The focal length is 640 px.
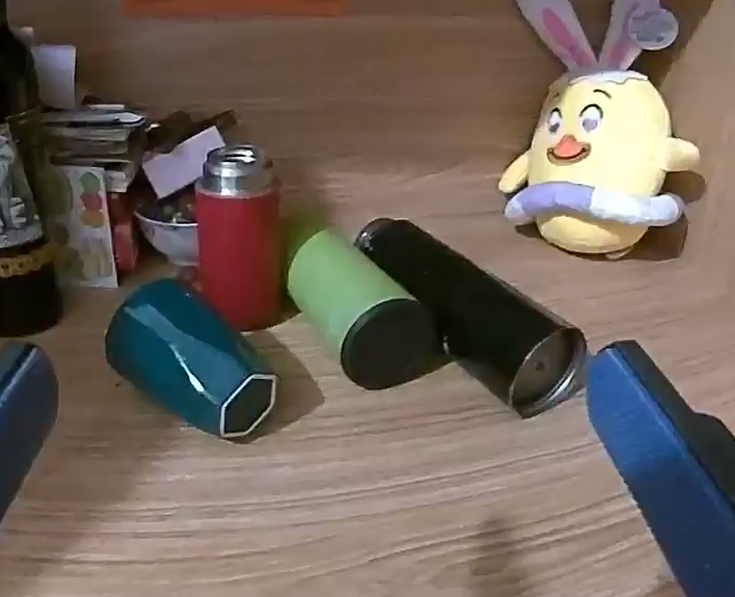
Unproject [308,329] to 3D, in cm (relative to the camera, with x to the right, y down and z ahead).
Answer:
(-4.4, 2.4, 48.0)

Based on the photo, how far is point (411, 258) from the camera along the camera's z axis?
1.533ft

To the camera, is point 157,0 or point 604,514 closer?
point 604,514

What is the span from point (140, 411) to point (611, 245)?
1.424 ft

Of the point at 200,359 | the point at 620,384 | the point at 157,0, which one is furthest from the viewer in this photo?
the point at 157,0

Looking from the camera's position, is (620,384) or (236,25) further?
(236,25)

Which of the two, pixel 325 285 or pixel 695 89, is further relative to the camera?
pixel 695 89

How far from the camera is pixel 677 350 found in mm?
460

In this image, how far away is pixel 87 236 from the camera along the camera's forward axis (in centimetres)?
48.5

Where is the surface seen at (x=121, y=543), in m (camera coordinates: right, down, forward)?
(-0.117, 0.127, 0.285)

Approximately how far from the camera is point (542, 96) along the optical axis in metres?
0.65

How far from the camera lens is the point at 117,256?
1.656 ft

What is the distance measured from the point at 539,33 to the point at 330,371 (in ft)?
1.34

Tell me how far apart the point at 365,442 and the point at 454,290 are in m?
0.12

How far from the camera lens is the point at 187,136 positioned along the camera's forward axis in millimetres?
516

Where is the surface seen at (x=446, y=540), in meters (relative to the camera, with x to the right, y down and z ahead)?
(0.041, 0.124, 0.306)

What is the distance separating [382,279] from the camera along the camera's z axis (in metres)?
0.42

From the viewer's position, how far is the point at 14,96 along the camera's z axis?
1.178 ft

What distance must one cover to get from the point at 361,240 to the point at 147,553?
0.31 metres

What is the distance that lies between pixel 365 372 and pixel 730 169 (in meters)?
0.39

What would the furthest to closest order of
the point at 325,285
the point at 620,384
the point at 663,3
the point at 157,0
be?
the point at 663,3
the point at 157,0
the point at 325,285
the point at 620,384

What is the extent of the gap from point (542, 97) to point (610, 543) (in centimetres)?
49.9

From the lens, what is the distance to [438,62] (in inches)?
23.88
